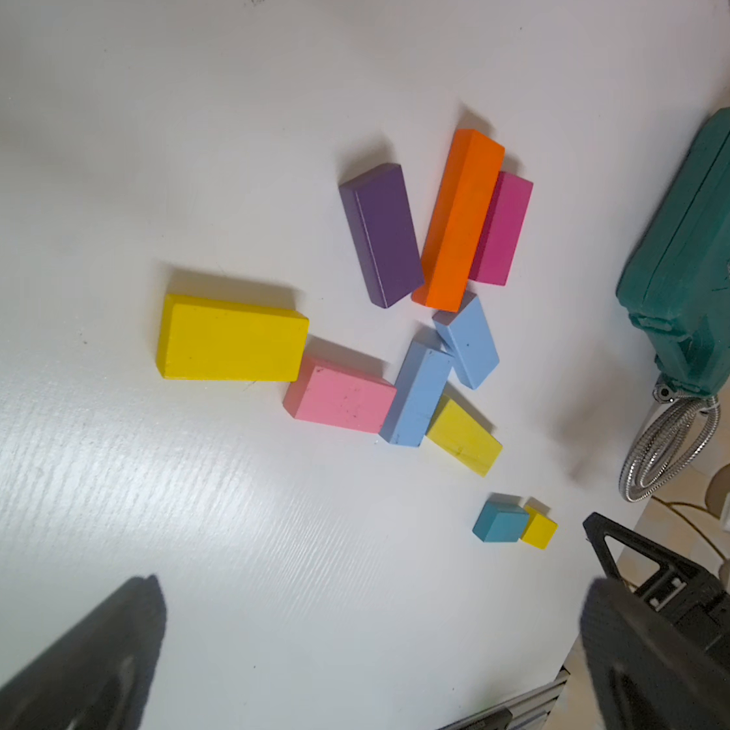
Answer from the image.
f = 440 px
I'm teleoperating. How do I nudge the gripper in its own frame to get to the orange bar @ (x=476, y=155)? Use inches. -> 2.1 inches to the right, then 2.8 inches up, then 7.3 inches forward.
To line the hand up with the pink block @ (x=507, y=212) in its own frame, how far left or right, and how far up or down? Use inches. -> 3.1 inches to the right, then 1.6 inches up.
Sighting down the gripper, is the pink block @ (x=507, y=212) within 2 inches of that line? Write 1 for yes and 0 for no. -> 0
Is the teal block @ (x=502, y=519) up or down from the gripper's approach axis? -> Down.
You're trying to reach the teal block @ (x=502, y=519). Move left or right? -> Right.
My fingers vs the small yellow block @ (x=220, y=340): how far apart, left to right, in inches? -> 2.5 inches to the left.
